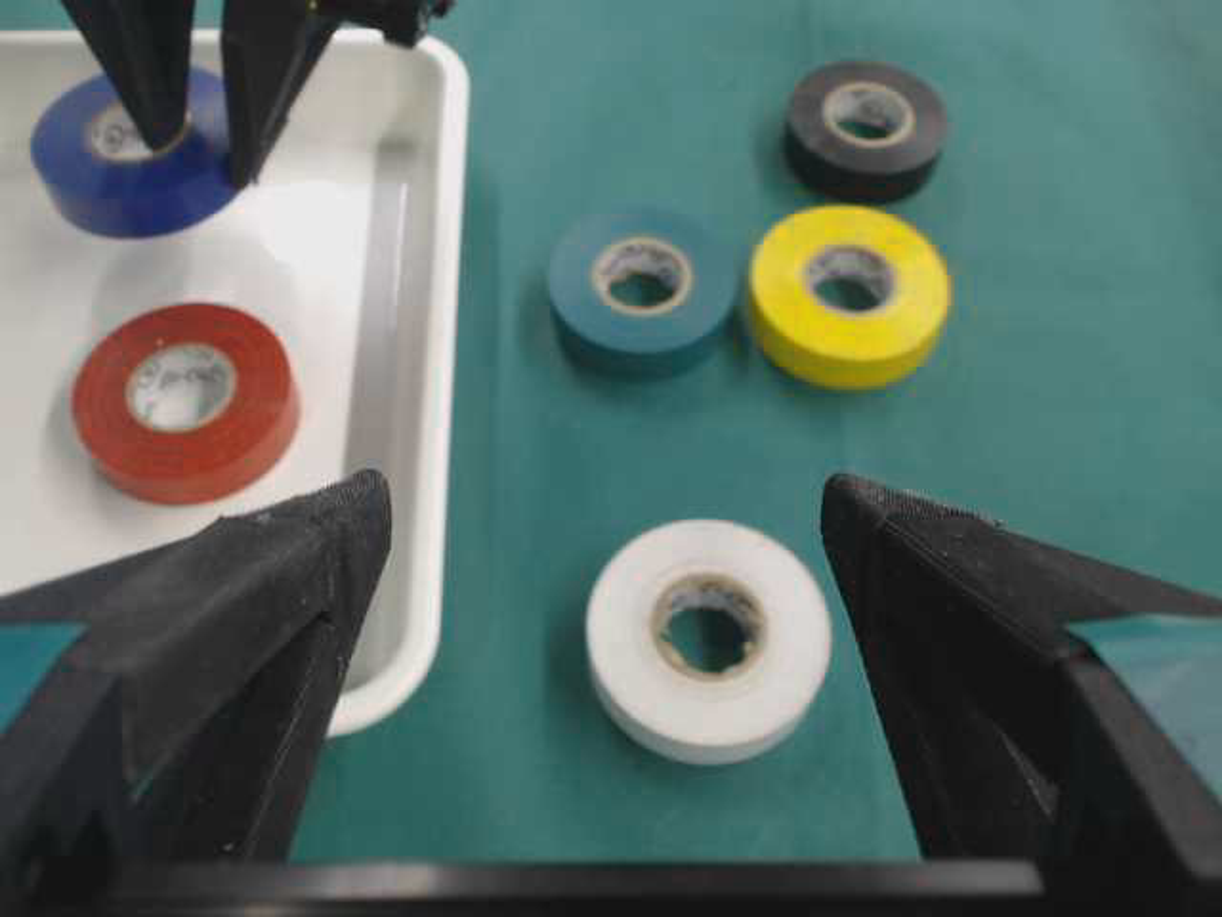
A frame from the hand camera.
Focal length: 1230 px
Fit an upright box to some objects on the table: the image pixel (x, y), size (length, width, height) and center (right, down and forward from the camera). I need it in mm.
1. yellow tape roll: [823, 344]; [75, 73, 21]; [90, -60, 473] mm
2. black tape roll: [860, 130]; [68, 63, 21]; [107, -137, 523] mm

